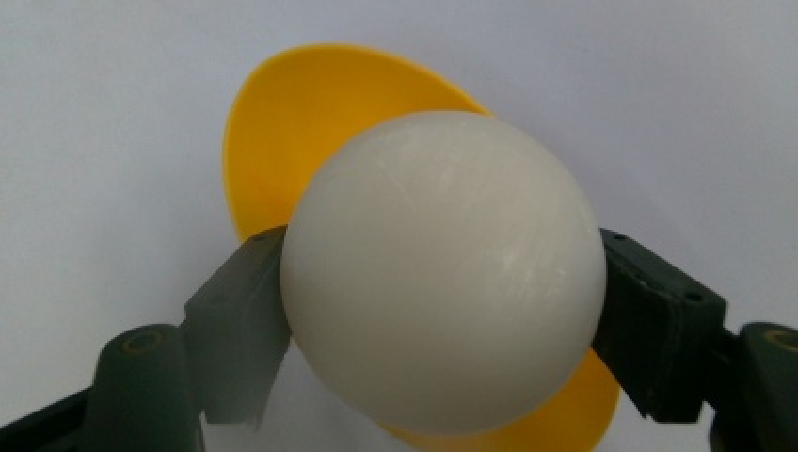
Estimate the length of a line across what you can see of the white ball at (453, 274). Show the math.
True size ≈ 5.8 cm
Edge pixels: (283, 274), (605, 274)
Size in the image = 605 − 283 = 322 px
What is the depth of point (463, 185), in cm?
6.6
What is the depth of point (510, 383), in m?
0.066
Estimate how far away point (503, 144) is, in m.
0.071
